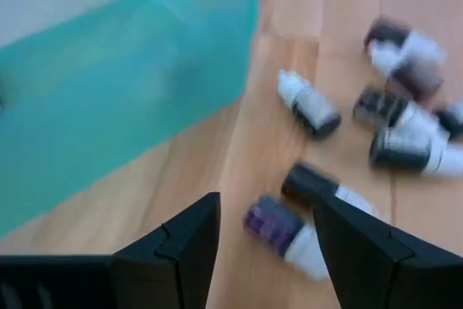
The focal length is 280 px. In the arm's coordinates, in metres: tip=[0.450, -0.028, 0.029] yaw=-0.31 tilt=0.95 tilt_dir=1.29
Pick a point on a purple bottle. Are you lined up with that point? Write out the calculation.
Purple bottle: at (278, 227)
Spot straight below the gripper: (268, 217)
Offset right in the image ≈ 0.003 m
Offset up in the image ≈ -0.004 m
Image right, in the arm's axes = (cos(yaw), sin(yaw)) = (cos(-0.31), sin(-0.31)) = (0.952, -0.305)
Image up, in the arm's axes = (-sin(yaw), cos(yaw)) = (0.305, 0.952)
Move = offset right · image right + offset up · image up = 0.003 · (0.952, -0.305) + (-0.004) · (0.305, 0.952) = (0.002, -0.005) m
Target = tip + move = (0.450, -0.028) + (0.002, -0.005) = (0.452, -0.033) m
Length of the move = √(0.002² + (-0.005)²) = 0.005 m
Lined up (within 0.02 m)? 0.005 < 0.02, so yes
